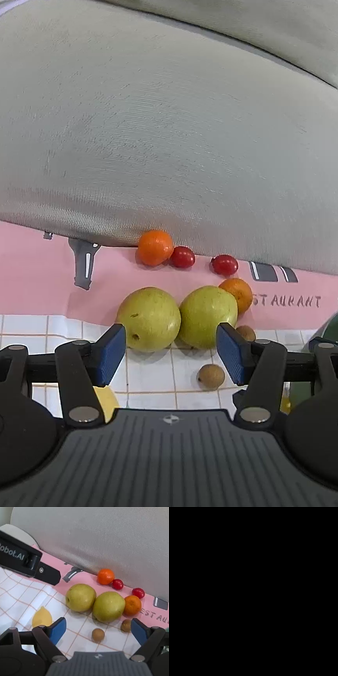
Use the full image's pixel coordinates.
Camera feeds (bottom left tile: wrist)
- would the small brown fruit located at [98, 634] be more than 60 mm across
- No.
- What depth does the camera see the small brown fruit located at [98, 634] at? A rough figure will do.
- 25 cm.
